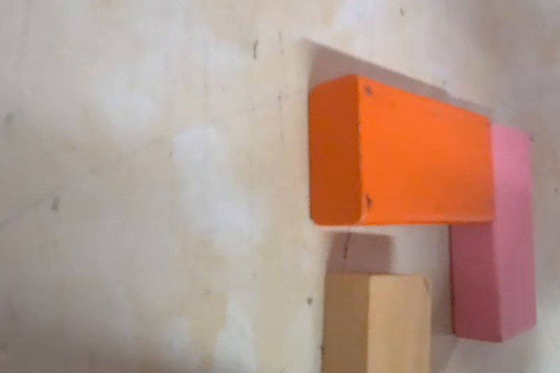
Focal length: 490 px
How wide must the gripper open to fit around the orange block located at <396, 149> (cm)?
Approximately 2.8 cm.

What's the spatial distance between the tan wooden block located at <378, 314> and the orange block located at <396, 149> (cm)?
Approximately 3.4 cm.

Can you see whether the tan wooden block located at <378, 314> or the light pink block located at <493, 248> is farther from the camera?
The light pink block.

